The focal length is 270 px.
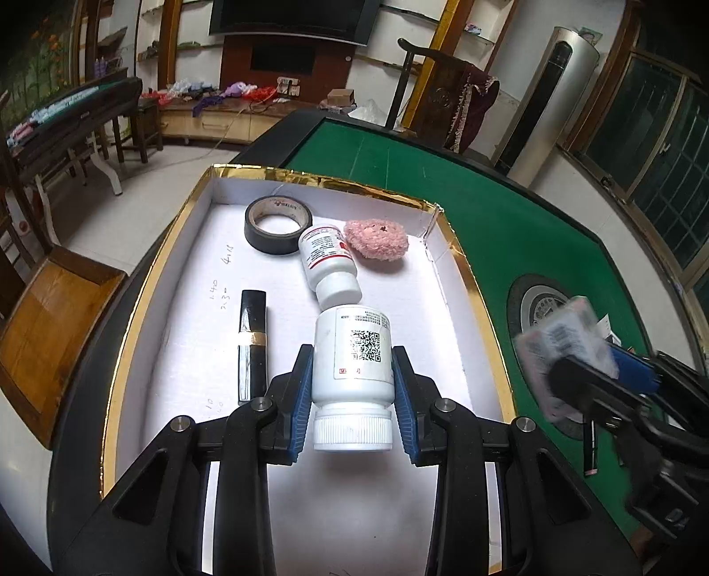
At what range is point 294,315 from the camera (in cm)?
18.7

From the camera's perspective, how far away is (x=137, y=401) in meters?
0.106

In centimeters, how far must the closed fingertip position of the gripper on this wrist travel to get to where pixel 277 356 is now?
5.9

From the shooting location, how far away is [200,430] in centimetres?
6.7

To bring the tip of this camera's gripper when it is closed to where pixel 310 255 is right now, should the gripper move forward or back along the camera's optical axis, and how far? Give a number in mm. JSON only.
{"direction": "forward", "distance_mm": 58}

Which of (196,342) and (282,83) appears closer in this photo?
(196,342)

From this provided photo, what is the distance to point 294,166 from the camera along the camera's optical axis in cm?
32.4

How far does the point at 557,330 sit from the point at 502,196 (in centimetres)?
47.1

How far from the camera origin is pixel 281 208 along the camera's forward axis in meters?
0.236

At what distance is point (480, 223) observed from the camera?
0.355 m

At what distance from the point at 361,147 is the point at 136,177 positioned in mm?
1843

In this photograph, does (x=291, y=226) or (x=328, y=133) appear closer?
(x=291, y=226)

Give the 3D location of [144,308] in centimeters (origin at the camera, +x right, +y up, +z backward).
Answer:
(-11.7, -1.1, -12.2)

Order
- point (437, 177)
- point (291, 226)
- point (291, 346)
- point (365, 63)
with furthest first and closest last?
point (365, 63)
point (437, 177)
point (291, 226)
point (291, 346)

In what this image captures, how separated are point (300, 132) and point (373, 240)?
29.3cm

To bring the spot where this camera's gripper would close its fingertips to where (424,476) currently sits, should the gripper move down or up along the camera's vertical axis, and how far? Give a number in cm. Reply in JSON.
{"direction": "down", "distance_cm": 8.4}

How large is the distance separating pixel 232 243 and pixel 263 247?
29mm

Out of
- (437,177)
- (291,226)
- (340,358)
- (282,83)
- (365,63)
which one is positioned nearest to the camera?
(340,358)

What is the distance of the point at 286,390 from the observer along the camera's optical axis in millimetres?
87

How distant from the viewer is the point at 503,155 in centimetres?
151.7

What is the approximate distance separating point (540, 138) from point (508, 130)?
0.815ft

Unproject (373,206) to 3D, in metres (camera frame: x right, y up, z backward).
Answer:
(0.022, 0.080, -0.255)

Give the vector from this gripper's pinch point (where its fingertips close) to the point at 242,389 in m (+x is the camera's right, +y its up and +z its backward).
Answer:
(-0.059, -0.020, -0.005)

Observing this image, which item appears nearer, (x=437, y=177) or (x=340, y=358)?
(x=340, y=358)

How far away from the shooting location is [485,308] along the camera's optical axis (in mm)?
190

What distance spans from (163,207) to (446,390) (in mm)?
1638

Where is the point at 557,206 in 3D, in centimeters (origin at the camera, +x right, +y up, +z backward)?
(143.2, 57.9, -143.5)
